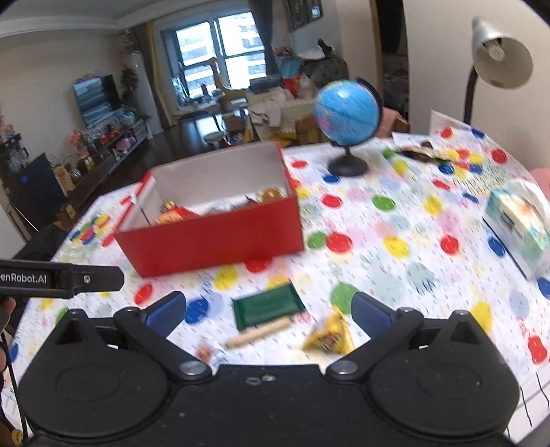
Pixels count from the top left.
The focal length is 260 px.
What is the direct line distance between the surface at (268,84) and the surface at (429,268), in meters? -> 2.844
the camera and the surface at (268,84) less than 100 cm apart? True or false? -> False.
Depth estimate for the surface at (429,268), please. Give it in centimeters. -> 31.3
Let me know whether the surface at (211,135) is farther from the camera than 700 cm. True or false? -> False.
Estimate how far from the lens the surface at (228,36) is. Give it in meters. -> 3.630
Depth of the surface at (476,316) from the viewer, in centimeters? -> 23.5
